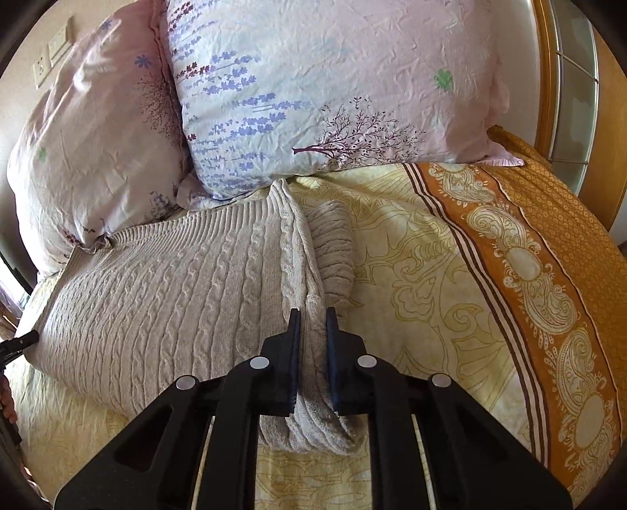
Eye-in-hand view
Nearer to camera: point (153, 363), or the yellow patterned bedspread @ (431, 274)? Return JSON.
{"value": "point (153, 363)"}
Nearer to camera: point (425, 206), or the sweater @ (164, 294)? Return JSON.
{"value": "sweater @ (164, 294)"}
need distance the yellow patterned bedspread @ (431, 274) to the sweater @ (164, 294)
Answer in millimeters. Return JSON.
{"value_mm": 197}
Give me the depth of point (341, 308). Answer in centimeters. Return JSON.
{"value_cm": 13.7}
